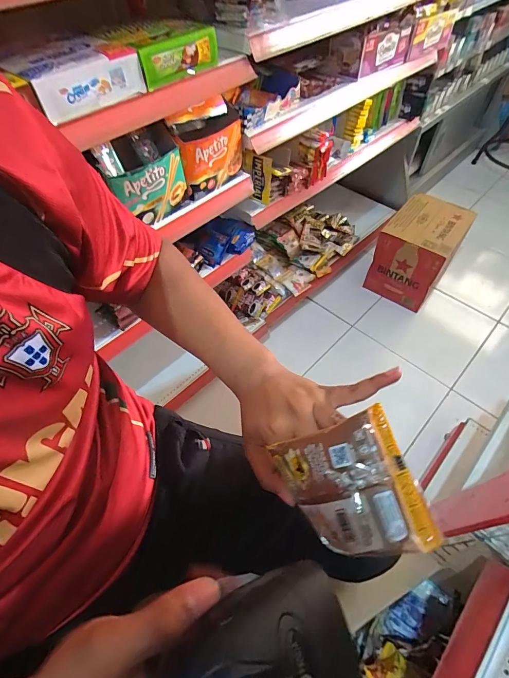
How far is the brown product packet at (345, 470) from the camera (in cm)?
25.9
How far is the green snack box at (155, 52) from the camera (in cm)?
59.4
